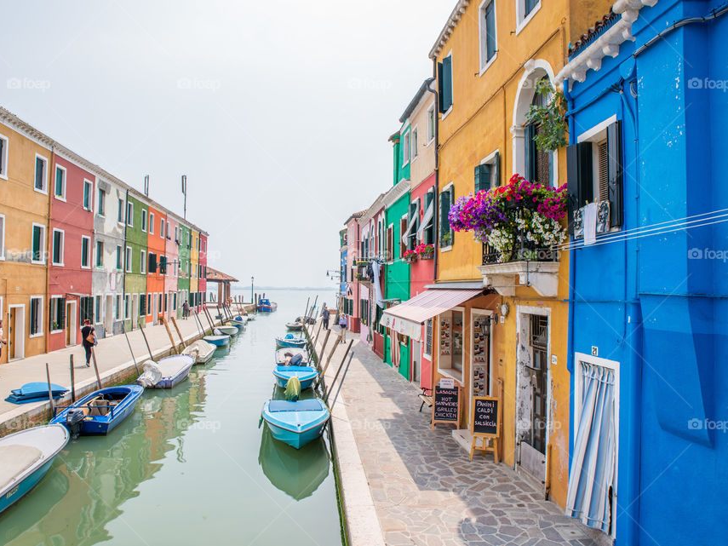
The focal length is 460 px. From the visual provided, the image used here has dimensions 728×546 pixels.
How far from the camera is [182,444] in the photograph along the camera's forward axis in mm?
11671

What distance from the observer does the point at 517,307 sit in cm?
760

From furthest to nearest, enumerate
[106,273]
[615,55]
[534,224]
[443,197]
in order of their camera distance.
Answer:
[106,273] > [443,197] > [534,224] > [615,55]

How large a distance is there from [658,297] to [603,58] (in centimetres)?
291

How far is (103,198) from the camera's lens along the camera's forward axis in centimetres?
2537

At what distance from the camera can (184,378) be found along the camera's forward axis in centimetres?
1889

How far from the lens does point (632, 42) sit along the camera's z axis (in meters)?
5.02

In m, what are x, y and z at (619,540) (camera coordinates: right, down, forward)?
(2.70, 2.83, 4.99)

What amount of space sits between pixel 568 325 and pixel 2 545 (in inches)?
350

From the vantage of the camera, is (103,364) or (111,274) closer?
(103,364)

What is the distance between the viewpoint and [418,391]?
1377 centimetres

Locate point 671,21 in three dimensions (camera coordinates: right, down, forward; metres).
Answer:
(2.79, -2.28, 4.30)

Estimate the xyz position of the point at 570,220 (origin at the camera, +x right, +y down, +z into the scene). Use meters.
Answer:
(2.65, -0.68, 6.05)

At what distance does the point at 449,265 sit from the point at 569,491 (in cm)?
621

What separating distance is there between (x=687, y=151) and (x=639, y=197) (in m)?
0.76

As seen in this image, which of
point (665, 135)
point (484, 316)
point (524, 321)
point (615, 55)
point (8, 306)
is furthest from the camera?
point (8, 306)

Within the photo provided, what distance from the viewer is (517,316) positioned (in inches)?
298

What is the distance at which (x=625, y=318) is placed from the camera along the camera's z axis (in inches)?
198

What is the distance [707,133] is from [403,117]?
1320 cm

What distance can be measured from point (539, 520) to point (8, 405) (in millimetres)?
11883

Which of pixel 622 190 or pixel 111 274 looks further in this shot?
pixel 111 274

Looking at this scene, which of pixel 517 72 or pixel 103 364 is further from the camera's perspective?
pixel 103 364

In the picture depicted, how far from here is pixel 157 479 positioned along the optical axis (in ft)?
31.3
